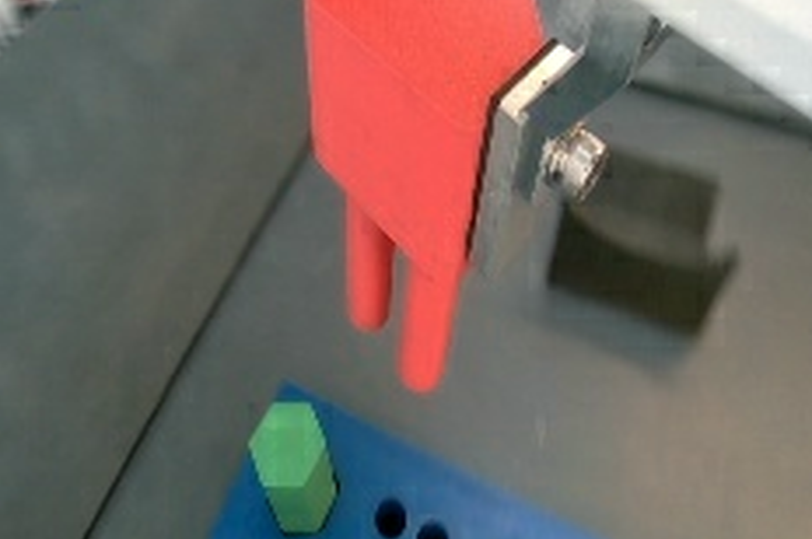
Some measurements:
**How about the green hexagonal peg at column 292, row 453, does it exceed 20 mm across?**
yes

**How much distance separates the camera from the green hexagonal peg at column 292, row 453? No need to be exact.**
About 291 mm.

